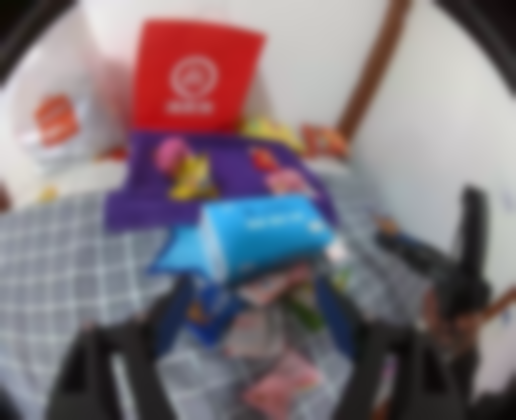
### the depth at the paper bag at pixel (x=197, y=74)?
0.277 m.

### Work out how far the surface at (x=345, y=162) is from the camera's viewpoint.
0.709 m.

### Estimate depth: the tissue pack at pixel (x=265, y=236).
0.212 m.

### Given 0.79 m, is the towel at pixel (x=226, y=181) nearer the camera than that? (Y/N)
Y.

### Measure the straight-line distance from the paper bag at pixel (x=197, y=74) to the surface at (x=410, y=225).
0.711 m.

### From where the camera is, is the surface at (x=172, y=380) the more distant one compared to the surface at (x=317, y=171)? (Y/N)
N.

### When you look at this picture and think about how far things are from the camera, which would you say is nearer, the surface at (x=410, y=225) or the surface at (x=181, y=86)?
The surface at (x=181, y=86).

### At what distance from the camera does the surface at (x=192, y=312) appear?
0.182 m.

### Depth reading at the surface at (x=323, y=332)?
0.205 m.

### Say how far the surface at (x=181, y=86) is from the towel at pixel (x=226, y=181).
0.208 m.

